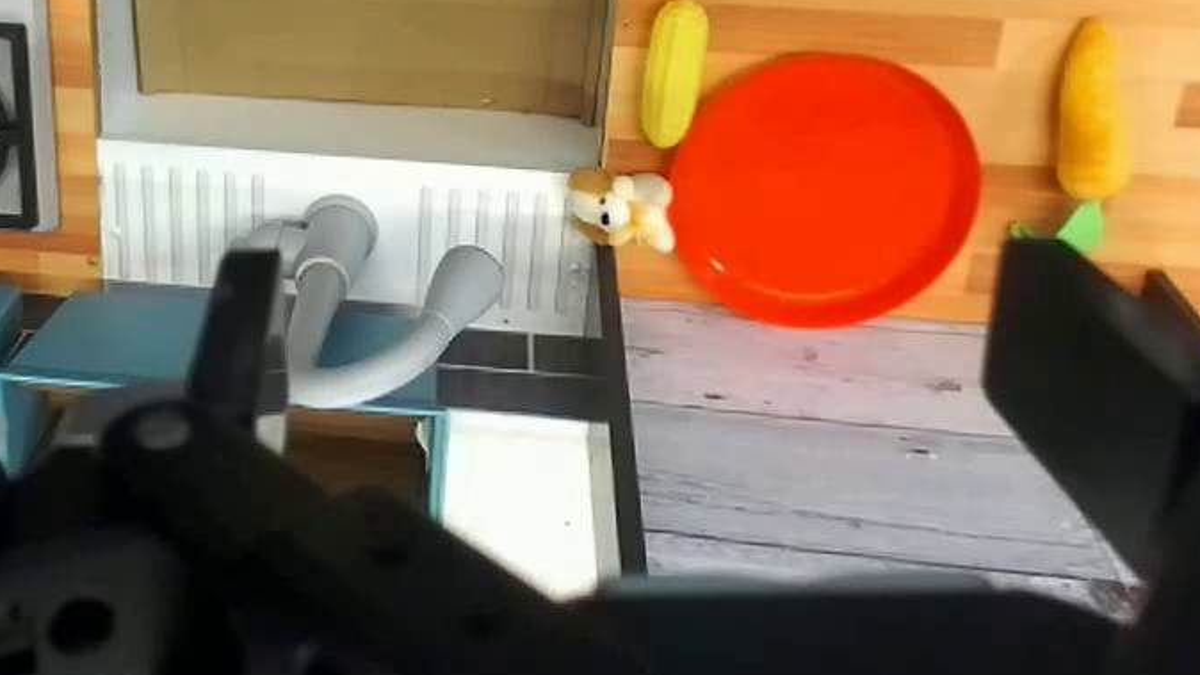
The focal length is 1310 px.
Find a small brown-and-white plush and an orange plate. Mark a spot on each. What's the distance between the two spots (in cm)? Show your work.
Small brown-and-white plush: pixel (615, 202), depth ~ 80.1 cm
Orange plate: pixel (828, 175), depth ~ 78.9 cm
Gap in the image plane ~ 12.8 cm
Depth gap = 80.1 - 78.9 = 1.2 cm
Straight-line distance = sqrt(gap in the image plane**2 + depth gap**2) = sqrt(12.8**2 + 1.2**2) = 12.9 cm
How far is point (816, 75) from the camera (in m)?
0.772
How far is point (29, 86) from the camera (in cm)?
86.5
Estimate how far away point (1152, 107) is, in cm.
75.4
